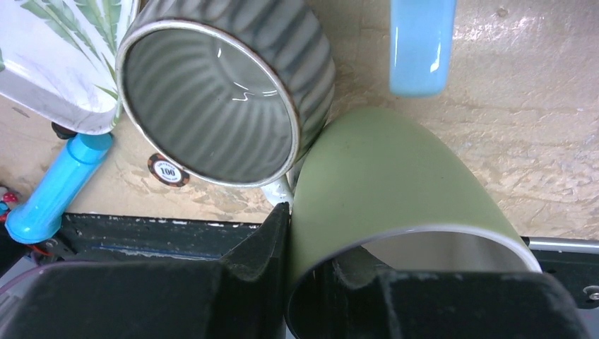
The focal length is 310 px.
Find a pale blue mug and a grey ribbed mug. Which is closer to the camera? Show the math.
Pale blue mug: pixel (421, 28), depth: about 7.3 cm
Grey ribbed mug: pixel (225, 66), depth: about 18.7 cm
Compare the depths: 7.3 < 18.7
Answer: pale blue mug
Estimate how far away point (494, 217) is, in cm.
9.0
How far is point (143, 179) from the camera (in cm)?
30.4
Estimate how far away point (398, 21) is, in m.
0.073
